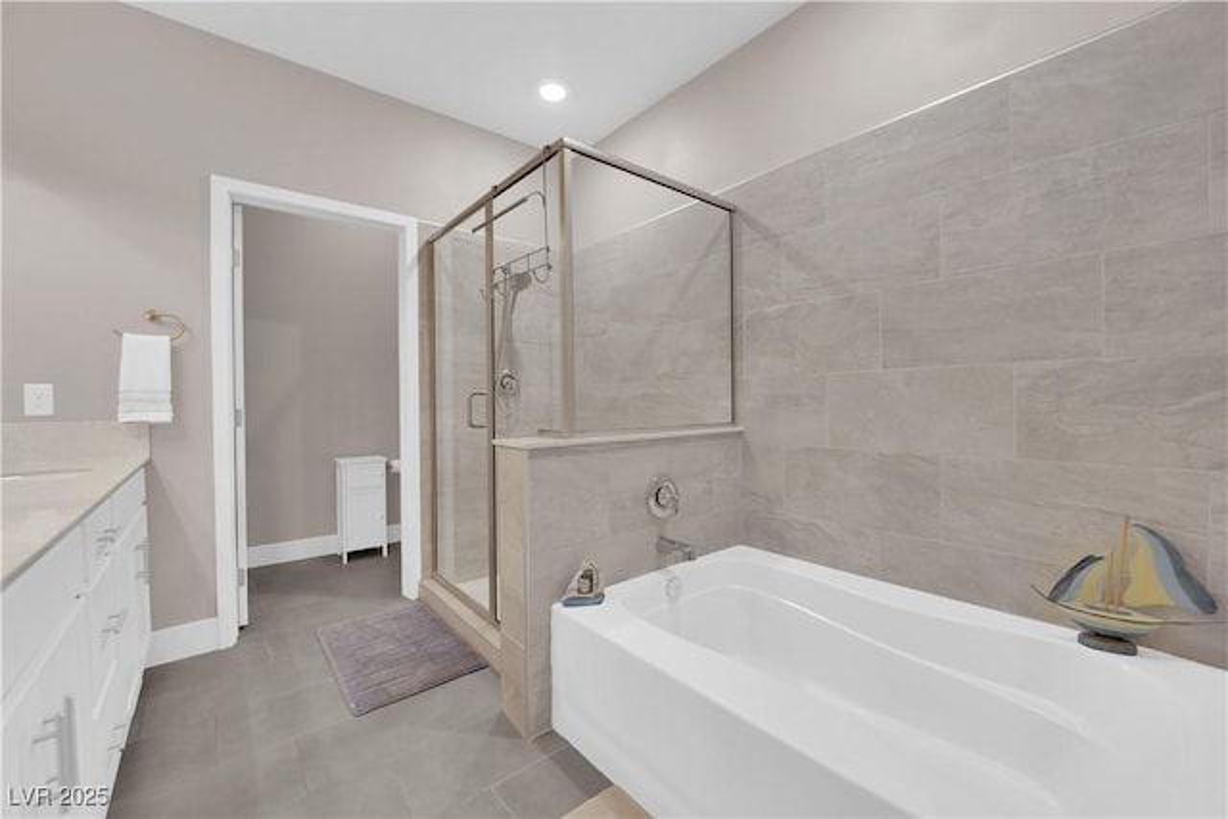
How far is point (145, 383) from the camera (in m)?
2.168
